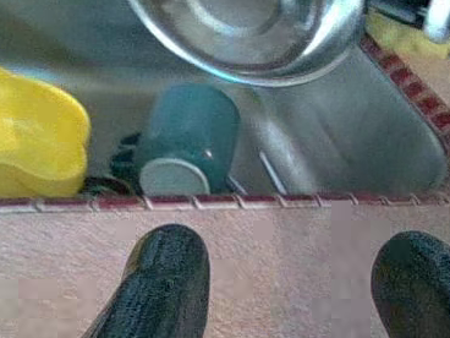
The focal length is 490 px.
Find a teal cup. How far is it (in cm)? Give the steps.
Position in the image: (182, 143)
Opposite edges: (138, 139), (236, 139)
Size in the image = 236 − 138 = 98 px
Real size ≈ 8.2 cm
Depth = focal length × real size / size in the image = 490 × 8.2 / 98 = 41.0 cm
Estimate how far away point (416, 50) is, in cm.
40.6
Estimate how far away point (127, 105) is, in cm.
48.4
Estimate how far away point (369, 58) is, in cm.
40.2
